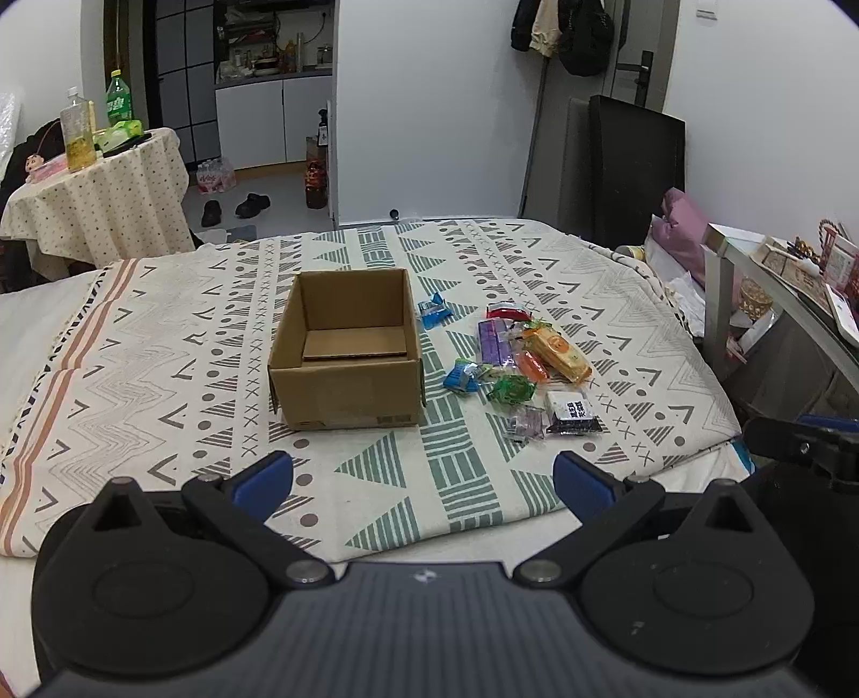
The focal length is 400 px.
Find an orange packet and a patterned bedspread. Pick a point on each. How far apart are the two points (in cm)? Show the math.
Orange packet: pixel (555, 352), depth ≈ 50.9 cm
Patterned bedspread: pixel (160, 343), depth ≈ 54.1 cm
Gap across the image ≈ 59.8 cm
Depth gap = 54.1 - 50.9 = 3.2 cm
Straight-line distance = √(gap across the image² + depth gap²) = √(59.8² + 3.2²) = 59.9 cm
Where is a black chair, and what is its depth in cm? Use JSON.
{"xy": [635, 172], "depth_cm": 84.2}
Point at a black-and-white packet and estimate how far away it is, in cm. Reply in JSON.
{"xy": [568, 413], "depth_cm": 44.4}
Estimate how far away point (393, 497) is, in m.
0.387
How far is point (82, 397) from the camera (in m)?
0.440
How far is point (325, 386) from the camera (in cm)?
39.0
